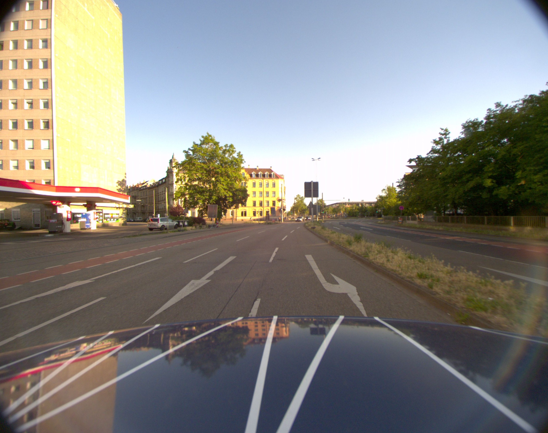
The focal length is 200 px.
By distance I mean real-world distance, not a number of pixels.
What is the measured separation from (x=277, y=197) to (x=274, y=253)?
208 ft

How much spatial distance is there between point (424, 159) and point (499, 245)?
18.1 meters

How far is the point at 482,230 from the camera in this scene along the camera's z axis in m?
18.6

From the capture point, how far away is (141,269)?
685cm

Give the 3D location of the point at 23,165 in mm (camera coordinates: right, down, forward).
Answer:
(-34481, -7007, 27284)

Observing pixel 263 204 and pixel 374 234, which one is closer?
pixel 374 234

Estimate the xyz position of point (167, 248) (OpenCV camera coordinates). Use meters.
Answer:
(-6.23, 1.87, 11.46)

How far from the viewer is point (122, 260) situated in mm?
8570

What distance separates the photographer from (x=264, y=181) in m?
70.9

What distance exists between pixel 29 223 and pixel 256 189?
171 ft

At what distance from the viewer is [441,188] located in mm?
19332

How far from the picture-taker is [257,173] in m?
72.3

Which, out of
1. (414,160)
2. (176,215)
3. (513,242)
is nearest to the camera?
(513,242)

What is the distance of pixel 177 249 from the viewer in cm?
1079

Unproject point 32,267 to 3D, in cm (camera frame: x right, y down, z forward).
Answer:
(-944, 199, 770)

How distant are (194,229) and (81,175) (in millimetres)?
21492

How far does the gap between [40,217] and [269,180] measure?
178 feet

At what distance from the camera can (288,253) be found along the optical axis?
339 inches

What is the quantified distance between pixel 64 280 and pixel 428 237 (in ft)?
63.3

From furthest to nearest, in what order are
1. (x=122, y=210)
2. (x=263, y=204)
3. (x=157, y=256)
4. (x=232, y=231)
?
(x=263, y=204)
(x=122, y=210)
(x=232, y=231)
(x=157, y=256)

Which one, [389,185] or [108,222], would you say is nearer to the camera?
[108,222]

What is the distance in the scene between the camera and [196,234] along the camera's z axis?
825 inches

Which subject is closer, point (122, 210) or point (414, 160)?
point (414, 160)
